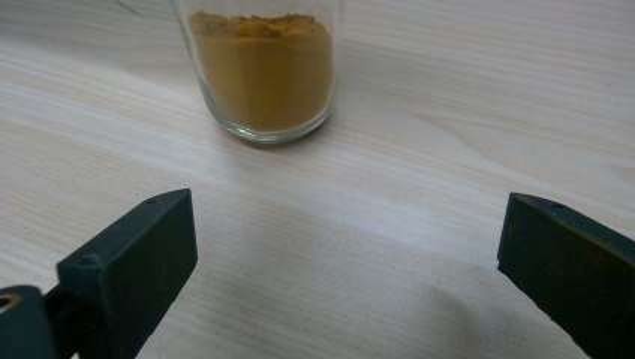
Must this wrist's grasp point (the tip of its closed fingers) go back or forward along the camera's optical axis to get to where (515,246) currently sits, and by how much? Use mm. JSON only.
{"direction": "back", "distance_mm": 24}

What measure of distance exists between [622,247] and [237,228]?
123 millimetres

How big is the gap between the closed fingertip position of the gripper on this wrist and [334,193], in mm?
41

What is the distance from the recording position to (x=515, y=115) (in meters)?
0.188

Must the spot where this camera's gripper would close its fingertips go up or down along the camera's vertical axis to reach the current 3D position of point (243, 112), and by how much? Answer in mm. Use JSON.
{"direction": "up", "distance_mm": 38}

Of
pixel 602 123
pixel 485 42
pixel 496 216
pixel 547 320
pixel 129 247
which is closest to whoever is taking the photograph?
pixel 129 247

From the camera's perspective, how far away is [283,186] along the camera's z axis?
155 mm

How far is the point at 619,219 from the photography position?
148mm

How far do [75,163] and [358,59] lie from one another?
0.575 ft

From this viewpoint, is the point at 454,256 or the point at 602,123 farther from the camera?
the point at 602,123

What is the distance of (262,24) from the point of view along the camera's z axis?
0.117 meters

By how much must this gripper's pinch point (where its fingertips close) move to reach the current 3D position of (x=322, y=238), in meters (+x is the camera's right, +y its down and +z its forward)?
(-0.006, 0.019, 0.027)

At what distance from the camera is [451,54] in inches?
8.86

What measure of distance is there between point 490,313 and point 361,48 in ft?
0.591

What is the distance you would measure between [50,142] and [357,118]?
0.164 meters

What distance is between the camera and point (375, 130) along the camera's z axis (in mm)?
179

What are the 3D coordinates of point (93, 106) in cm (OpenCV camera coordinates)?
(-12.8, -4.2, 18.6)

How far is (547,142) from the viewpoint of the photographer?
0.176 meters

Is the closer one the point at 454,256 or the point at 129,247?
the point at 129,247

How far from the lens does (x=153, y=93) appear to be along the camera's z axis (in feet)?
0.635

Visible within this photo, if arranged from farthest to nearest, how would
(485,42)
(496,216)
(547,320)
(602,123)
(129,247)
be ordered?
(485,42), (602,123), (496,216), (547,320), (129,247)

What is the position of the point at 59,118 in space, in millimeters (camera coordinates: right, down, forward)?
(-143, -34, 179)

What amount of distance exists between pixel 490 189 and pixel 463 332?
7.1cm

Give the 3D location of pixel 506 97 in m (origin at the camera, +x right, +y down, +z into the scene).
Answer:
(0.116, -0.050, 0.197)

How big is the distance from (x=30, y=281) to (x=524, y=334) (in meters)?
0.188

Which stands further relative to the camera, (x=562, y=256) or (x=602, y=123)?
(x=602, y=123)

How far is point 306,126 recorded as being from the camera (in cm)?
16.5
